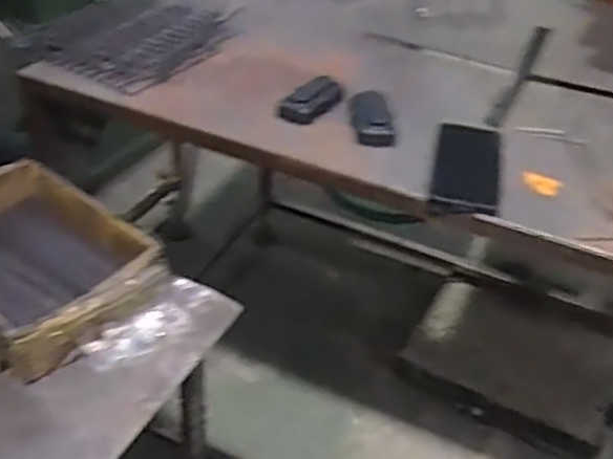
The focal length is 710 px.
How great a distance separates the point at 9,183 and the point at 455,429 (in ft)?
3.547

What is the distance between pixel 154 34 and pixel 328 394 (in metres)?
0.919

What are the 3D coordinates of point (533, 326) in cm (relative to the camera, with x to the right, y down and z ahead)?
(52.9, 22.6, 168.2)

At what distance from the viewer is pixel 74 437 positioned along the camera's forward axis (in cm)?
62.3

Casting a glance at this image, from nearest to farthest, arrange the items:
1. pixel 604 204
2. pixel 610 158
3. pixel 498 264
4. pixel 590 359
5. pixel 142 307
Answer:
pixel 142 307 < pixel 604 204 < pixel 610 158 < pixel 590 359 < pixel 498 264

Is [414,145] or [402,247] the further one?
[402,247]

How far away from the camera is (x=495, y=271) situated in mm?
1789

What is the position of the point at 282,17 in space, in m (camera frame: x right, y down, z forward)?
(-0.039, -0.347, 1.160)

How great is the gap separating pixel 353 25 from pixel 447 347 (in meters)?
0.793

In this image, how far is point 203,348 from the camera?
731 mm

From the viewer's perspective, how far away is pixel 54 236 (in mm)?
773

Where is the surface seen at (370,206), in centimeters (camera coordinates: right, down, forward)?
(16.8, -6.0, 189.7)

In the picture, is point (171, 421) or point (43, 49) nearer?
point (43, 49)

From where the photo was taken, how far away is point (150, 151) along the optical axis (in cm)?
225.6

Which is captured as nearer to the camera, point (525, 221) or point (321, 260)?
point (525, 221)

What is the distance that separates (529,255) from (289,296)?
625mm

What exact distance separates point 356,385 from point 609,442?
545 millimetres

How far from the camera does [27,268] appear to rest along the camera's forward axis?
765 millimetres

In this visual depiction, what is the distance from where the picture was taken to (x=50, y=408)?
0.640 meters

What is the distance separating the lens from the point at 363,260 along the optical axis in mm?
1922

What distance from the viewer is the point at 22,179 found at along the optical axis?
32.45 inches

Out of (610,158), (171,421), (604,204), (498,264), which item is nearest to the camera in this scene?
(604,204)

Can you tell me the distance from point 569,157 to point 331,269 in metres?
1.114
